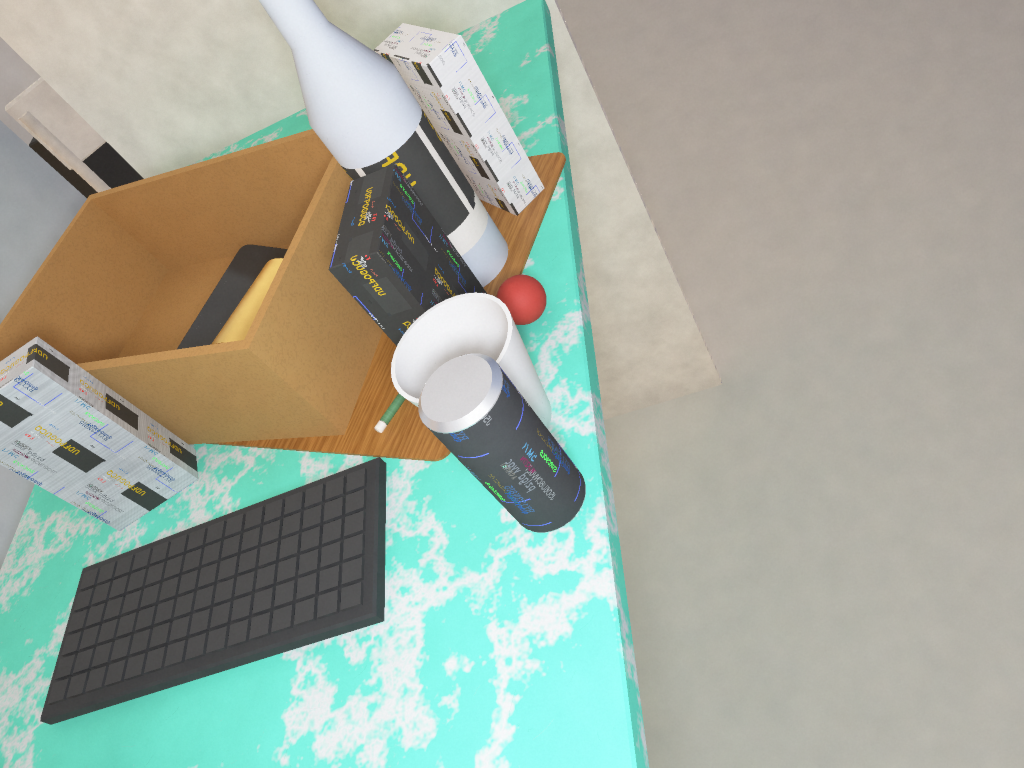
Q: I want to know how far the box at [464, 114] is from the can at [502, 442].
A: 32.7 centimeters
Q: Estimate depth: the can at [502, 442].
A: 45.1 centimeters
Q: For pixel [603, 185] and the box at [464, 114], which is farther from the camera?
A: pixel [603, 185]
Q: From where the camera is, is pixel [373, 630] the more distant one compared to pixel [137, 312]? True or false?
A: false
